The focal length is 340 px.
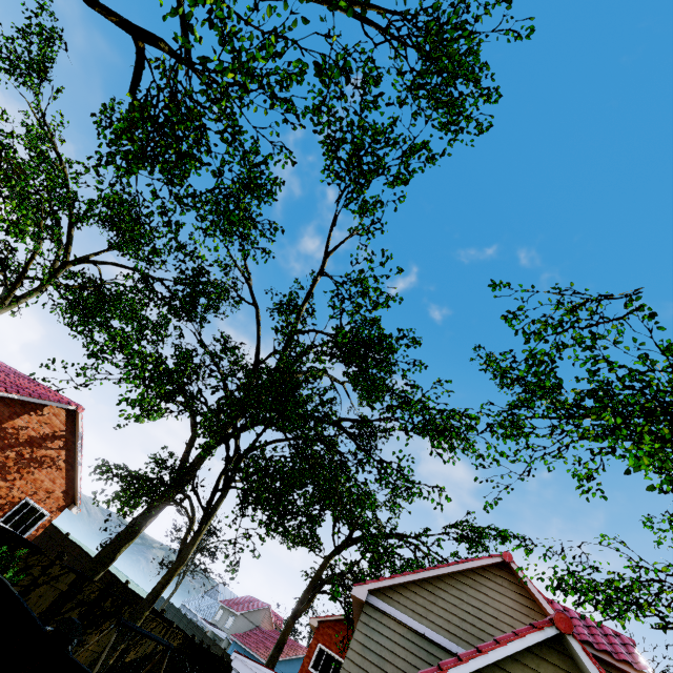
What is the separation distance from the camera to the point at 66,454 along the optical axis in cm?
1812

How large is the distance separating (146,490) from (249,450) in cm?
438

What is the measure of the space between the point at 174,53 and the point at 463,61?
5.18m

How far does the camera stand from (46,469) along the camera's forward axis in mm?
17406

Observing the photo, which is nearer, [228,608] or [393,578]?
[393,578]

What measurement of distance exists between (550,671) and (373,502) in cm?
1056

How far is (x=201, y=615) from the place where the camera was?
6234 centimetres

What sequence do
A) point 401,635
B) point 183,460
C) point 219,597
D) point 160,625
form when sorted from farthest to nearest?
1. point 219,597
2. point 183,460
3. point 160,625
4. point 401,635

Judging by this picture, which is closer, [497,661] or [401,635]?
[497,661]

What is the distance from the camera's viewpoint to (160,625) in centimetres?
1547

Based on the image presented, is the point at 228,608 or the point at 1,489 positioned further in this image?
the point at 228,608

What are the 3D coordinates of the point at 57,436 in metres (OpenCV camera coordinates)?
(-14.49, 5.21, 17.47)

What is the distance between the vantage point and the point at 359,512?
22.9m

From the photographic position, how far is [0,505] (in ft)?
52.4

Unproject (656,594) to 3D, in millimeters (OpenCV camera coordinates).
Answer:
(6352, 5122, 6676)

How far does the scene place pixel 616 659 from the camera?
10.2 m

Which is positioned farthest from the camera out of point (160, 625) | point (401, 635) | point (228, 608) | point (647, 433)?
point (228, 608)

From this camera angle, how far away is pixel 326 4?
6.27m

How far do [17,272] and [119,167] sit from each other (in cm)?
5172

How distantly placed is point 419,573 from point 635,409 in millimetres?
9030

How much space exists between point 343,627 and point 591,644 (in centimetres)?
1805

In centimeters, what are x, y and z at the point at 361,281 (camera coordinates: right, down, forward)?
(115, -258, 1570)

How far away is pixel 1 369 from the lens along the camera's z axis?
1842 centimetres
